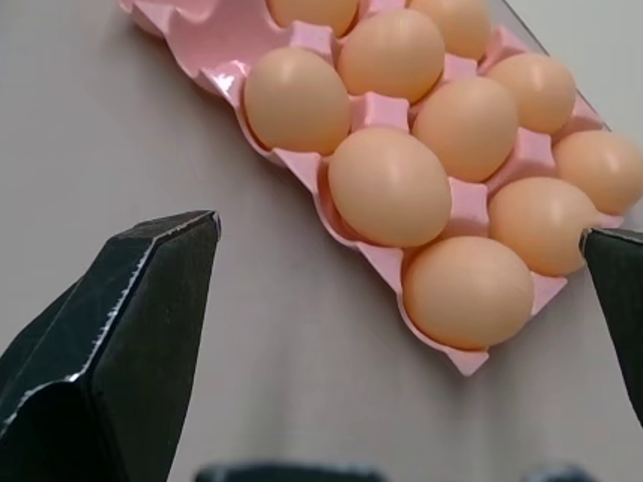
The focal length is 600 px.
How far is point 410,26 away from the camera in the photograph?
23.1 centimetres

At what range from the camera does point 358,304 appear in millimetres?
220

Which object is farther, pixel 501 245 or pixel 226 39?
pixel 226 39

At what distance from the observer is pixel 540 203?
0.212m

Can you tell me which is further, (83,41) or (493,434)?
(83,41)

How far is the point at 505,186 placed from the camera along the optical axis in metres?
0.228

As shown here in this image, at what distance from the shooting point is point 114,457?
6.4 cm

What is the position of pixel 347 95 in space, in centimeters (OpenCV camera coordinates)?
(1.0, -5.5, 22.3)

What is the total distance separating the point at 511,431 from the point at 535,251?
6.3 cm

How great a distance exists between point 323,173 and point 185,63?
0.248 ft

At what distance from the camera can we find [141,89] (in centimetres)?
24.8

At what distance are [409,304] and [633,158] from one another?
11.5 cm

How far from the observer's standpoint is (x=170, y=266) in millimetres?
79

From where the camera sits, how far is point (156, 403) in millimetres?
74

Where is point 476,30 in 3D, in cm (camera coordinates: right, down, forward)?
(6.9, -9.3, 25.3)

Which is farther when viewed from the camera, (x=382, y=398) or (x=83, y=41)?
(x=83, y=41)

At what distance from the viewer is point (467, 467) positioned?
0.194 meters

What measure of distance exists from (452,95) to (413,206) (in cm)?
5.9

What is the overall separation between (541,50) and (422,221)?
0.605ft

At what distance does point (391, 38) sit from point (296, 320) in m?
0.115

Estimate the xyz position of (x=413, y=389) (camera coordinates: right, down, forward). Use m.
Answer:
(0.032, 0.051, 0.206)
